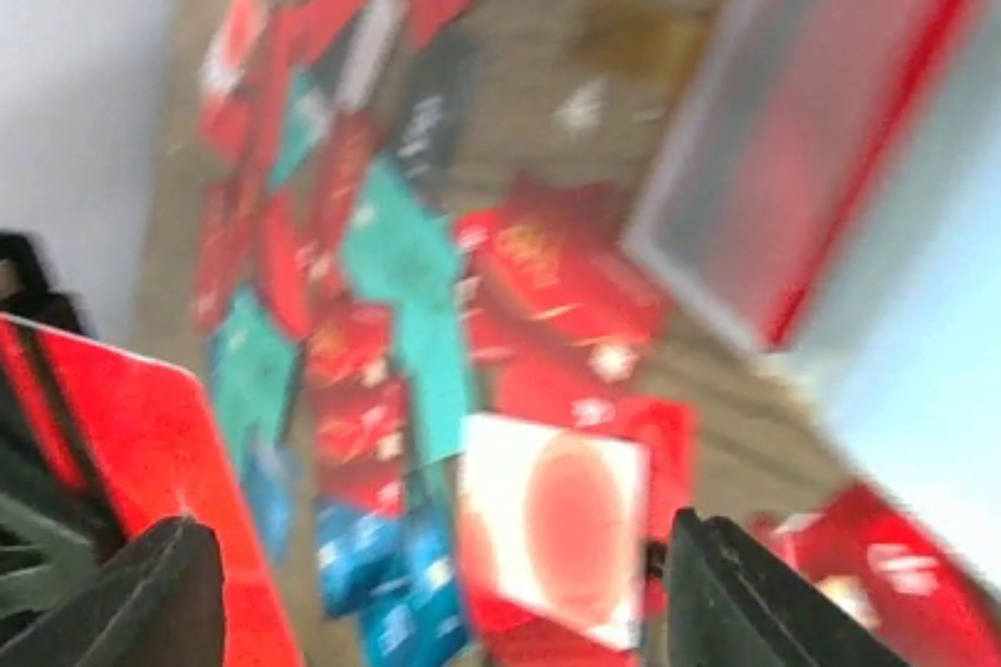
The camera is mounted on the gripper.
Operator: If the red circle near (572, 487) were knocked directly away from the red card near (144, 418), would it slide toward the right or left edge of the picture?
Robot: Right.
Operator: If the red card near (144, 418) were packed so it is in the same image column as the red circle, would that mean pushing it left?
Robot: No.
